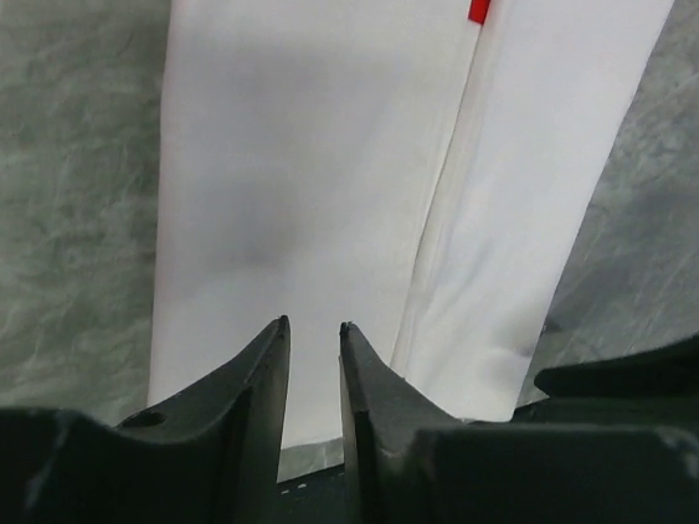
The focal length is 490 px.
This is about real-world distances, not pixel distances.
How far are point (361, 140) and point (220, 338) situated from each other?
10.4 centimetres

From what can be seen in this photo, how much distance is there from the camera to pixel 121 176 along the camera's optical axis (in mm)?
162

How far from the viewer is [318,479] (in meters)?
0.287

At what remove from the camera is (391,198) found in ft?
0.741

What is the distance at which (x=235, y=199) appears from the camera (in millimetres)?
186

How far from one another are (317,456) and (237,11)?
22.9cm

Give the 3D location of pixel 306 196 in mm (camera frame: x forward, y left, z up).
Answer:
(202, 18, 27)

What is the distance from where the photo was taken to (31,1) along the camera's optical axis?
13.1cm

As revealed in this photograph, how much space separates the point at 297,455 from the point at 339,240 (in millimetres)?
131

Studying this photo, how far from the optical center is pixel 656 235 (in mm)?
373

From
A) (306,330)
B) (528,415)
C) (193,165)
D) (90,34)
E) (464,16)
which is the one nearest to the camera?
(90,34)

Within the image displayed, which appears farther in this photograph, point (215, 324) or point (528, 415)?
point (528, 415)

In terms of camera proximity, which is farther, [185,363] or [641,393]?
[641,393]

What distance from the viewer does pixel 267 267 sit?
207 millimetres

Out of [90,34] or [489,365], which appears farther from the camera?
[489,365]

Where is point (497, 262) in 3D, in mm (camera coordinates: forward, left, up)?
(287, -86, 0)

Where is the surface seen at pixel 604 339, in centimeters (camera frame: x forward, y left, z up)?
(40.4, -21.0, -6.4)

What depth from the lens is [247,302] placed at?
0.685 ft

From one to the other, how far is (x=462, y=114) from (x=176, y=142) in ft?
0.424

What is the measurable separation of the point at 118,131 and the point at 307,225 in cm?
8.2

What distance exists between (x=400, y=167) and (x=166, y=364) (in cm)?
13.3

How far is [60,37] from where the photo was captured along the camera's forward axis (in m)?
0.138

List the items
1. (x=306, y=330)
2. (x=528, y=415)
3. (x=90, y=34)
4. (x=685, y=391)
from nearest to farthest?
1. (x=90, y=34)
2. (x=306, y=330)
3. (x=685, y=391)
4. (x=528, y=415)
